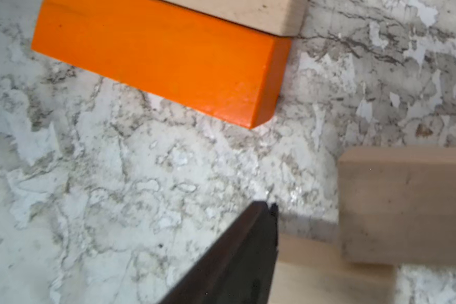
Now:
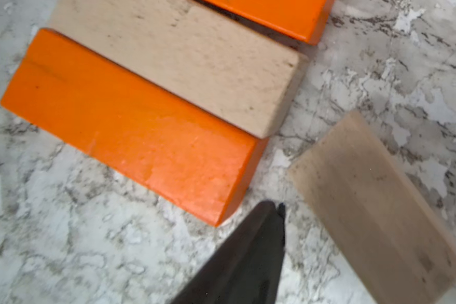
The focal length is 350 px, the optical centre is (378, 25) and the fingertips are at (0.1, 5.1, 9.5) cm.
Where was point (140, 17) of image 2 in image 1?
out of view
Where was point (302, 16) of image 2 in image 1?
out of view
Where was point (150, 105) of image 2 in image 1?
[166, 23]
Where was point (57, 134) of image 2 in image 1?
[87, 67]
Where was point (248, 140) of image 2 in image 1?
[267, 39]
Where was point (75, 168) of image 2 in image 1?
[115, 104]
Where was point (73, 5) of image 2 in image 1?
out of view
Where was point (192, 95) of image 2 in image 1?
[204, 5]
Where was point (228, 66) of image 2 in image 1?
out of view
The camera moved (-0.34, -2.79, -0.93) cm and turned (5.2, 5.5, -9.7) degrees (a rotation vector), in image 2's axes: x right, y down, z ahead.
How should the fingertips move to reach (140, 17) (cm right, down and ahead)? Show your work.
Same point in image 1: out of view, so can't triangulate
Estimated depth ≈ 12.0 cm
Right of the camera = (x - centre x) · depth / focal length = (140 - 378) · 12.0 / 350 = -8.2 cm
Down from the camera = (y - centre y) · depth / focal length = (17 - 25) · 12.0 / 350 = -0.3 cm
From the fingertips = (right, down, depth) - fingertips = (-8.2, -0.3, 12.0) - (0.1, 5.1, 9.5) = (-8.3, -5.4, 2.5) cm
Is that point where the fingertips would close? no
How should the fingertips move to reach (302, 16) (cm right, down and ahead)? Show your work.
Same point in image 1: out of view, so can't triangulate
Estimated depth ≈ 11.8 cm
Right of the camera = (x - centre x) · depth / focal length = (302 - 378) · 11.8 / 350 = -2.6 cm
Down from the camera = (y - centre y) · depth / focal length = (16 - 25) · 11.8 / 350 = -0.3 cm
From the fingertips = (right, down, depth) - fingertips = (-2.6, -0.3, 11.8) - (0.1, 5.1, 9.5) = (-2.7, -5.4, 2.3) cm
Is that point where the fingertips would close? no
